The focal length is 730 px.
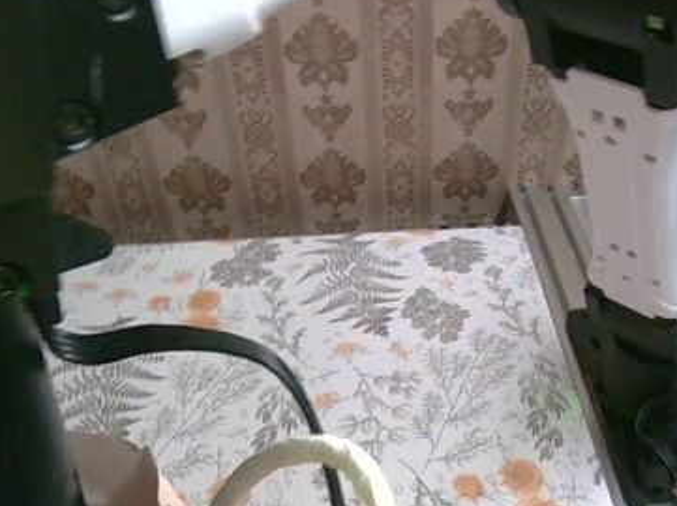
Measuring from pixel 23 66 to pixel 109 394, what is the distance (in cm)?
53.8

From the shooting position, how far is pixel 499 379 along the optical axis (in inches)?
22.18

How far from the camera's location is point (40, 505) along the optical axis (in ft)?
0.408

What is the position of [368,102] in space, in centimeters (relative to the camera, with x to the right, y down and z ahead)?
(3.1, -14.6, 73.0)

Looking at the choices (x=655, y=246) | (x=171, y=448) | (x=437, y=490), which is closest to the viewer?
(x=655, y=246)

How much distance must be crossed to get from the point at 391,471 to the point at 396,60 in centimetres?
39.0

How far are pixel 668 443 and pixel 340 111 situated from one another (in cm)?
43.7

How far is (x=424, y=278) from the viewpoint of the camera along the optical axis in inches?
26.51

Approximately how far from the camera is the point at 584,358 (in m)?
0.564

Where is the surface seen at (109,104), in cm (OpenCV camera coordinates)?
(-3.0, -2.0, 10.3)

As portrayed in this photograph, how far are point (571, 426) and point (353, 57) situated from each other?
15.46 inches

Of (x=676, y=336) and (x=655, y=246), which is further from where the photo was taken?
(x=676, y=336)

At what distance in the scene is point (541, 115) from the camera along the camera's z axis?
2.406 ft

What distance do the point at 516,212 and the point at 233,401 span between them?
0.360 metres

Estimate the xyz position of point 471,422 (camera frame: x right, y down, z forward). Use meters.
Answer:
(0.100, 0.127, 0.531)

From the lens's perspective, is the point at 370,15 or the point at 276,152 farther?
the point at 276,152

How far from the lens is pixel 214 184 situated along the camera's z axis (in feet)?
2.601

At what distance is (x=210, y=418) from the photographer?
0.556m

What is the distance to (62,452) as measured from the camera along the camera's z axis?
0.133m

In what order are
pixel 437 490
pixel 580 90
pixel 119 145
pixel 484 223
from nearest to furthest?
pixel 580 90 → pixel 437 490 → pixel 119 145 → pixel 484 223

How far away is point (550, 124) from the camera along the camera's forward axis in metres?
0.739

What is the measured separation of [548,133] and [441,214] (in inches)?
5.71

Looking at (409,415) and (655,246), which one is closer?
(655,246)
